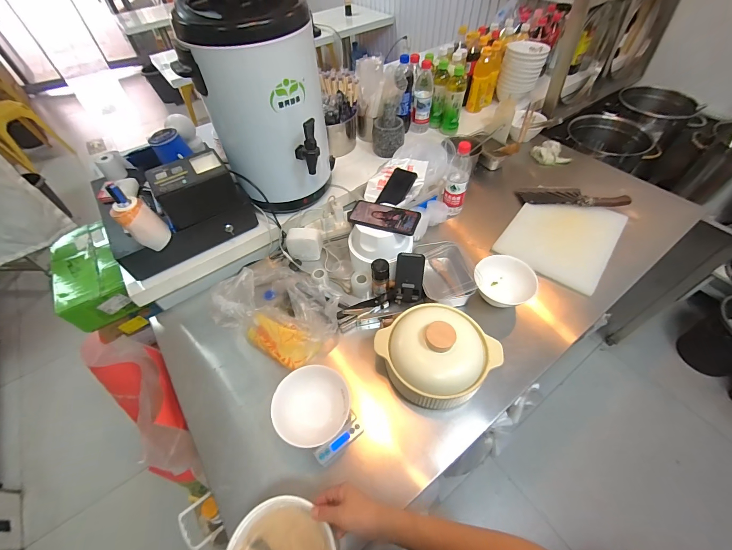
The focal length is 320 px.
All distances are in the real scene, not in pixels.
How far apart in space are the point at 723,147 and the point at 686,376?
1.000 metres

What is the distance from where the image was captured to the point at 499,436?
81.5 centimetres

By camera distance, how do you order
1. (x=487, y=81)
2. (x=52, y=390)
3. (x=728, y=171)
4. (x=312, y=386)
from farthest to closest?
(x=52, y=390) → (x=728, y=171) → (x=487, y=81) → (x=312, y=386)

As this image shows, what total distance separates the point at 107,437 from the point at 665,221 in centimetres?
253.4

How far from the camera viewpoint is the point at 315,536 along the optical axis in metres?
0.487

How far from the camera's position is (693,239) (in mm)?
1062

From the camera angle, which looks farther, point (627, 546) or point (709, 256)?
point (627, 546)

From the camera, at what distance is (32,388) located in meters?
1.477

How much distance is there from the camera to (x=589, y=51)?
138.7 centimetres

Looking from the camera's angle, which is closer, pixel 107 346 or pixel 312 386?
pixel 312 386

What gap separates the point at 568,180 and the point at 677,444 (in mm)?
1178

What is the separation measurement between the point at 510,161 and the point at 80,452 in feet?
7.750

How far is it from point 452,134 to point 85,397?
6.839 ft

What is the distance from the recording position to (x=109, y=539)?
1277 millimetres

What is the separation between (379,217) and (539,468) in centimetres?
132.4

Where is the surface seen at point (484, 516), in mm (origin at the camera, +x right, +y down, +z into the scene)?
(466, 948, 1248)

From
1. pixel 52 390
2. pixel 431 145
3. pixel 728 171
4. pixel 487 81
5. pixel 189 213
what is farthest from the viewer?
pixel 52 390

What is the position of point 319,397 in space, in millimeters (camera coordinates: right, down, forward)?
(-91, 236, 614)

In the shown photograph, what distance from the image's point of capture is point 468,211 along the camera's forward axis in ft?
4.066

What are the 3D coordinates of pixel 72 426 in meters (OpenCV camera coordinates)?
(-1.399, 0.723, 1.512)

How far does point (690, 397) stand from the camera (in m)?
1.409

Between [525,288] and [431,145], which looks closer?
[525,288]

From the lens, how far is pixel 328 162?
92.2 centimetres
